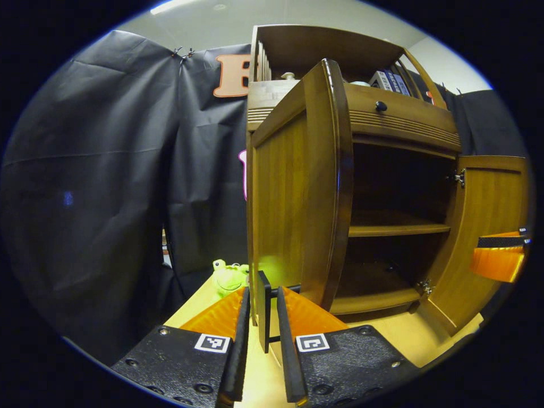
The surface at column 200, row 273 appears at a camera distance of 75.5 centimeters.
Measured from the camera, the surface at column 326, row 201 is 11.9 centimeters away.
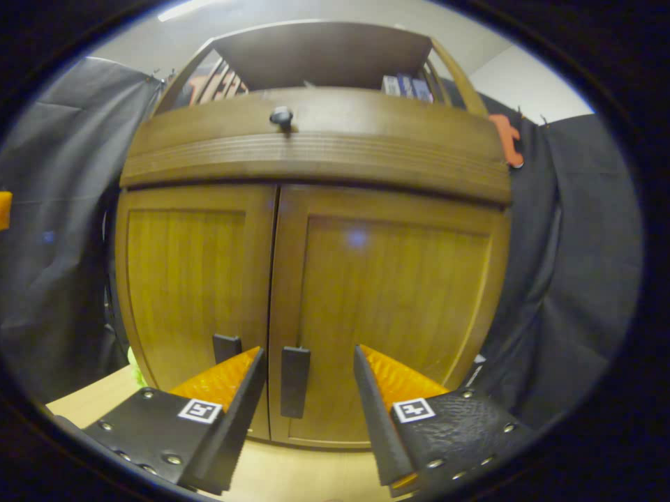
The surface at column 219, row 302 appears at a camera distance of 24.2 centimeters.
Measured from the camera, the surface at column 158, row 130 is 19.4 centimeters away.
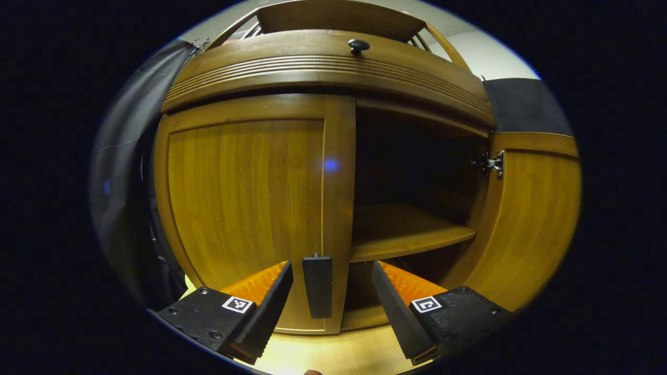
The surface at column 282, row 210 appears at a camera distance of 17.0 centimeters.
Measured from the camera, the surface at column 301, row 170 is 16.4 centimeters away.
